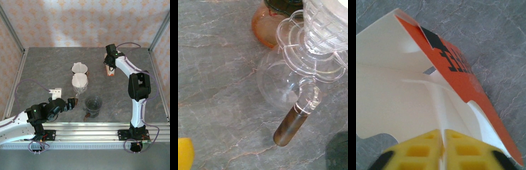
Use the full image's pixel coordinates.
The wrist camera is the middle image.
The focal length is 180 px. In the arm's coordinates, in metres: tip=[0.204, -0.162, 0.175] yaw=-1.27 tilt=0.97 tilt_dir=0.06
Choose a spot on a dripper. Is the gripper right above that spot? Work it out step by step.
Dripper: at (329, 31)
Going straight down, the gripper lands at: (239, 161)
Offset right in the image ~ 0.037 m
Offset up in the image ~ 0.083 m
Image right, in the arm's axes = (cos(yaw), sin(yaw)) = (cos(-1.27), sin(-1.27)) = (0.296, -0.955)
Image up, in the arm's axes = (-sin(yaw), cos(yaw)) = (0.955, 0.296)
Move = offset right * image right + offset up * image up = 0.037 * (0.296, -0.955) + 0.083 * (0.955, 0.296) = (0.090, -0.011) m
Goal = tip + move = (0.204, -0.162) + (0.090, -0.011) = (0.294, -0.173) m
Length of the move = sqrt(0.090**2 + (-0.011)**2) = 0.091 m
Lined up (within 0.02 m)? 0.091 >= 0.02, so no
